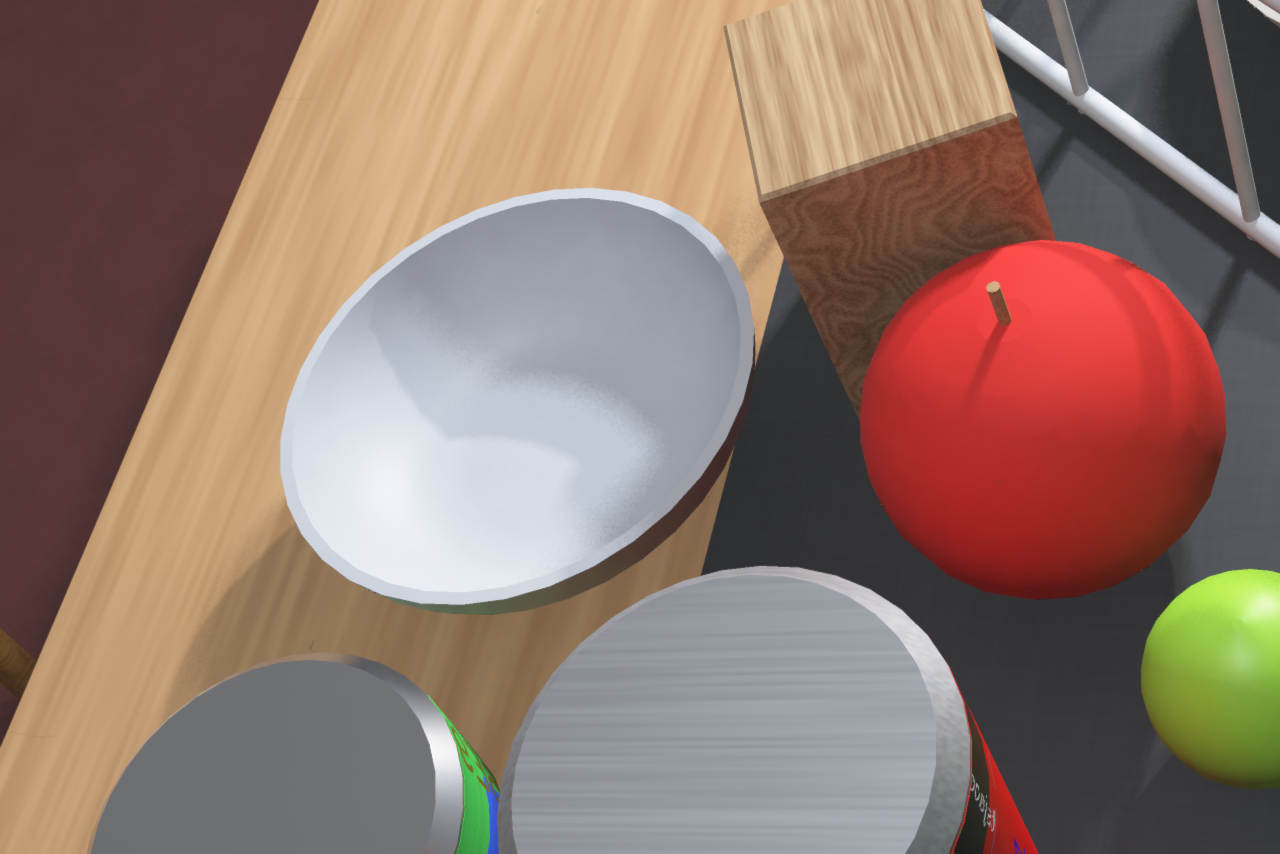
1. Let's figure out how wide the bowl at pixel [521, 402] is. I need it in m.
0.111 m
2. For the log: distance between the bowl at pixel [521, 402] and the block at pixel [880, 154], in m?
0.132 m
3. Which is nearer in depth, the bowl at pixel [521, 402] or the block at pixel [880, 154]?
The block
